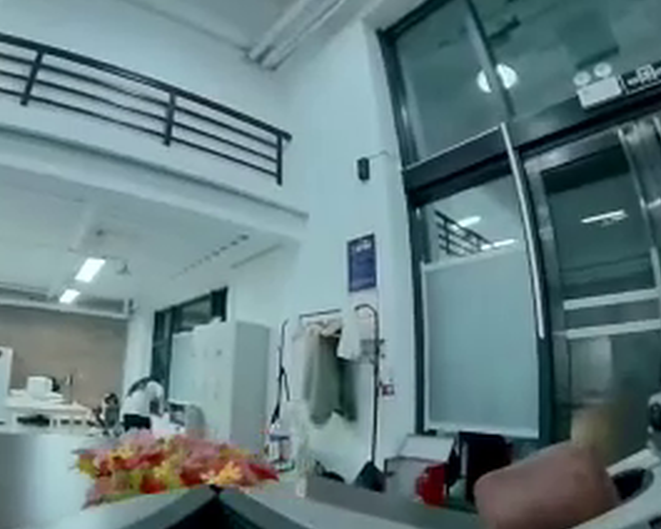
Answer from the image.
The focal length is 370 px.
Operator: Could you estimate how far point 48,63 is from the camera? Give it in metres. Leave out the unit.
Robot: 2.538
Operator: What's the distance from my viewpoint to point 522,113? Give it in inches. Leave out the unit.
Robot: 116.1
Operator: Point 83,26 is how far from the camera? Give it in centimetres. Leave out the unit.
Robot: 286.8
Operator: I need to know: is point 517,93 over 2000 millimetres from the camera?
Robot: Yes
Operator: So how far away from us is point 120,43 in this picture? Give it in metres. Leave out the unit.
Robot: 3.128
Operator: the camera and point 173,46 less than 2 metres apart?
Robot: No
